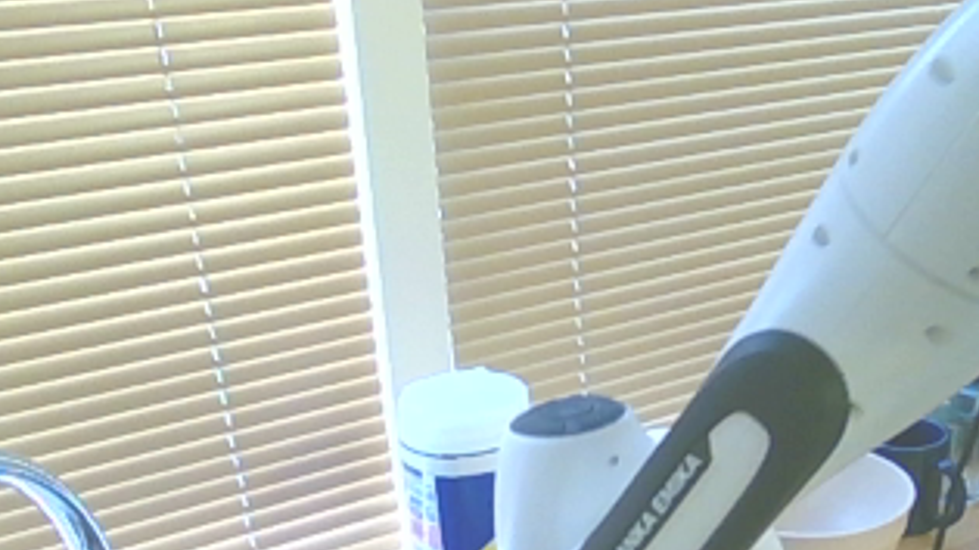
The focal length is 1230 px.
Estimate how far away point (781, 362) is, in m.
0.50
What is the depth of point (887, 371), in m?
0.50
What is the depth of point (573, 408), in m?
0.70
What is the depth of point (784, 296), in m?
0.51
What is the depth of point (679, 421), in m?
0.53
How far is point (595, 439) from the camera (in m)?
0.68
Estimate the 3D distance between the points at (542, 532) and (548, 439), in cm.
5.6
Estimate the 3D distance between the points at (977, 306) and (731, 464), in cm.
11.6
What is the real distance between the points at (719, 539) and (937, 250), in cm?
14.9
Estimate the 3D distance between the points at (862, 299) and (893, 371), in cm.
3.2
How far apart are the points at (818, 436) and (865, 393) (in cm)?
2.6
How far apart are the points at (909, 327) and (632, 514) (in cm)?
14.6
